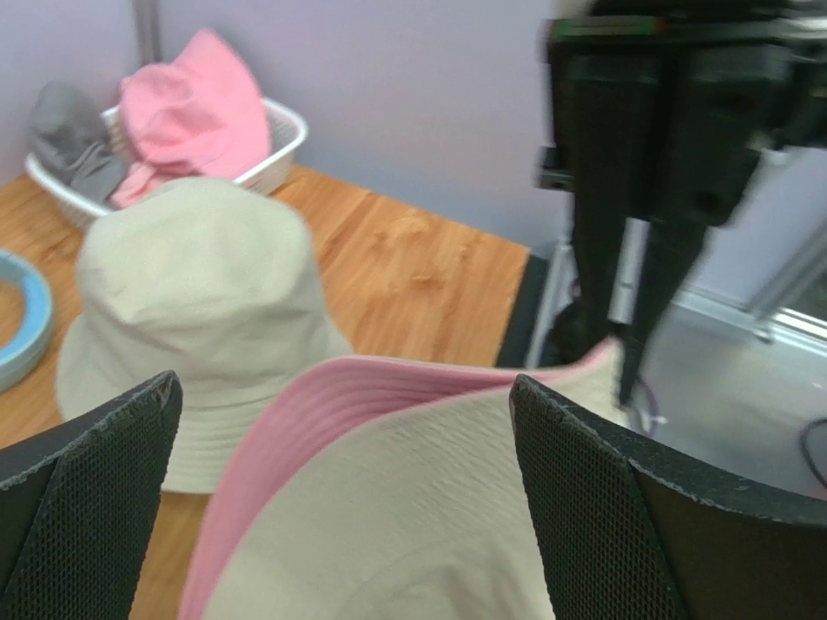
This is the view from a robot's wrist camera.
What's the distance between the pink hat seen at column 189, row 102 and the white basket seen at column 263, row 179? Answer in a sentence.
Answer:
They're about 15 cm apart.
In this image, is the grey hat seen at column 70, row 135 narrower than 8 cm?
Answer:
No.
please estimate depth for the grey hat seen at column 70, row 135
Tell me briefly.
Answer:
70 cm.
